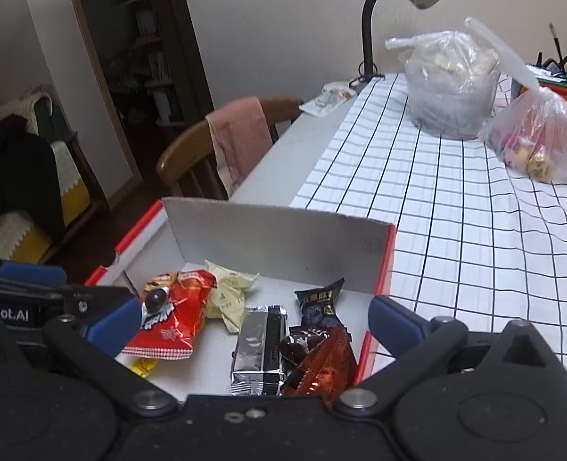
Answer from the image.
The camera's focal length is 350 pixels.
Q1. What distance separates the brown Oreo packet seen at column 321, row 366 from the camera?
A1. 242 mm

Q2. What distance separates the silver packet seen at column 259, row 349 from the camera?
A2. 310 mm

Q3. What distance separates the red chip bag seen at column 174, row 315 from the camera?
A3. 314 mm

Q4. What distance separates the spot at column 47, row 116 from the camera?
A4. 1490 mm

